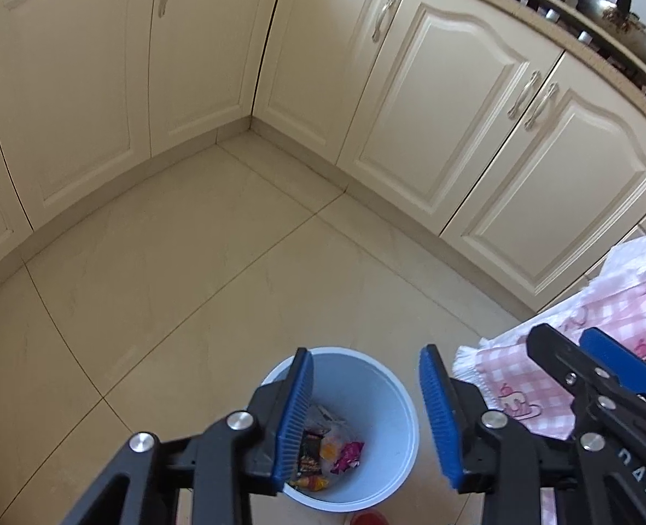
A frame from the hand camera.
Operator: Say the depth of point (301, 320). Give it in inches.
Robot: 32.2 in
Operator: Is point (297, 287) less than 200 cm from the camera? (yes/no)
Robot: yes
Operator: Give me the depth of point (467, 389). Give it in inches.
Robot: 3.5 in
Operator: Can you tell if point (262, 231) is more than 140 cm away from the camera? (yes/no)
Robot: no
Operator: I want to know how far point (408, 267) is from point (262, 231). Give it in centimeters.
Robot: 45.1 cm
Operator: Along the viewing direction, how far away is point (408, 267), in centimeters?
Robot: 101.1 cm
